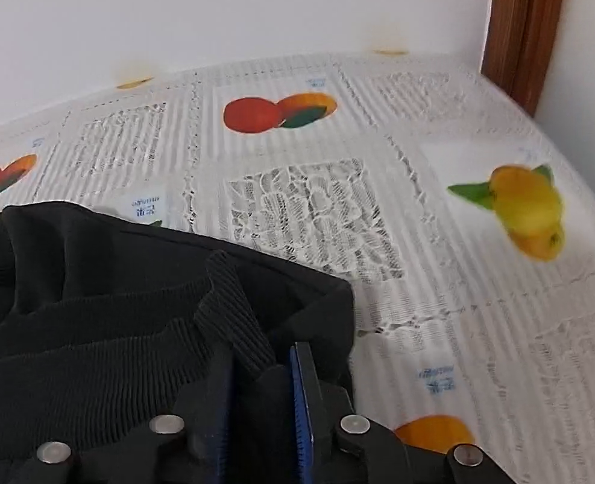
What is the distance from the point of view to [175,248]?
16.9 cm

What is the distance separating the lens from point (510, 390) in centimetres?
13.4

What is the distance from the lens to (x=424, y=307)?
16.2cm

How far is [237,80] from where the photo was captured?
303 millimetres

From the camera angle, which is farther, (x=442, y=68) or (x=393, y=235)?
(x=442, y=68)

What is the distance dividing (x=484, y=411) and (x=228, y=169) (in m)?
0.193

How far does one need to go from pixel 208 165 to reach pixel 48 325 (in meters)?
0.138

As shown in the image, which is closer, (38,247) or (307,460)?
(307,460)

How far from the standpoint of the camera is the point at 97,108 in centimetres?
29.6

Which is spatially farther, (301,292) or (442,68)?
(442,68)

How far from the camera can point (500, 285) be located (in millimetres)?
167

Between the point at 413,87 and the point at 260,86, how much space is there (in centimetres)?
13.0

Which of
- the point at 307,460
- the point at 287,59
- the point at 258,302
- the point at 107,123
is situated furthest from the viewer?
the point at 287,59

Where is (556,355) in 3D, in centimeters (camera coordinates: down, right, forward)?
(5.2, 12.6, 14.1)

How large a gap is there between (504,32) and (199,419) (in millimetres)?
424

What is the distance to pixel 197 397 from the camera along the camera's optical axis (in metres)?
0.088

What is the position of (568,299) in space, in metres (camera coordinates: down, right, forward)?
(0.028, 0.146, 0.159)

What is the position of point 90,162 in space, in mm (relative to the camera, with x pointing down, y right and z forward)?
(-62, -153, 243)

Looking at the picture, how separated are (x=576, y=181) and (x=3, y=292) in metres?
0.372

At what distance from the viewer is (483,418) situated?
0.420 feet

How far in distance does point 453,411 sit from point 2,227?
24.0cm

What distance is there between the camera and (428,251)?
0.595 feet

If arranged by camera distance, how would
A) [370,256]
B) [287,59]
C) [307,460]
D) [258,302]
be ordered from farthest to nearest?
[287,59] > [370,256] > [258,302] > [307,460]
